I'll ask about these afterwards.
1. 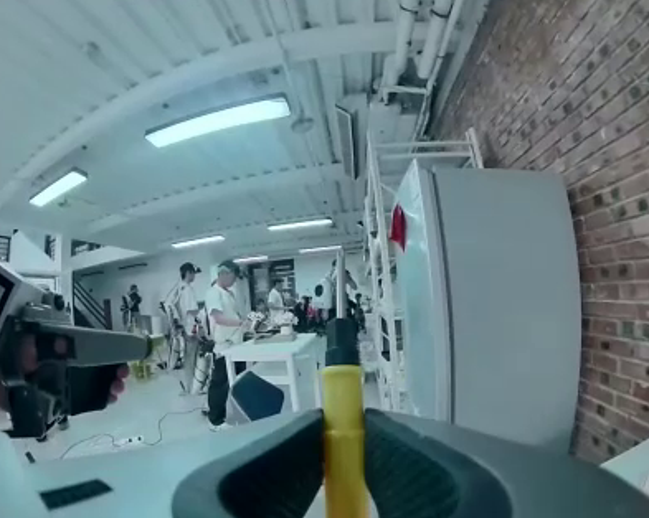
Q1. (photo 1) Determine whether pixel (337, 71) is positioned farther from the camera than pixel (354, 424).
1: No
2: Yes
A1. 2

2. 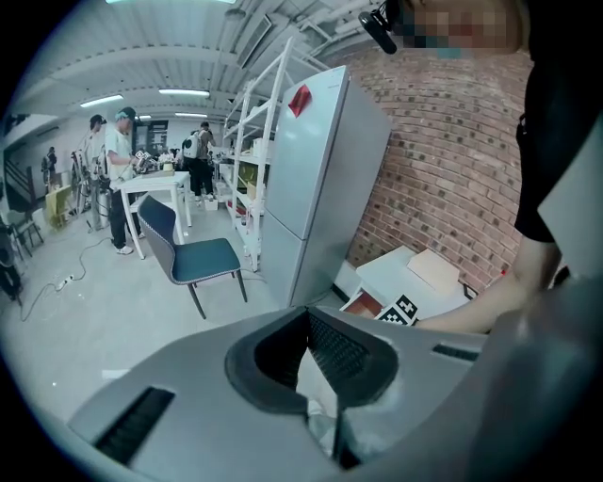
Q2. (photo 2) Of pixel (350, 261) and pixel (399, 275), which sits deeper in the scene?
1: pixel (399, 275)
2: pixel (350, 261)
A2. 2

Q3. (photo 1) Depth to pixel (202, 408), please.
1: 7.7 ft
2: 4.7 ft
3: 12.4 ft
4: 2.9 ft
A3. 1

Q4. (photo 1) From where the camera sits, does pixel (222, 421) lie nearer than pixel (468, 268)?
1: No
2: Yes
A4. 1

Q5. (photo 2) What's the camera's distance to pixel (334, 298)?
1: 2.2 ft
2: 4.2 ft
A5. 2

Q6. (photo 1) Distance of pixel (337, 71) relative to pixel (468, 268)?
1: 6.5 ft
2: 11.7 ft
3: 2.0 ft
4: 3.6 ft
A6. 1

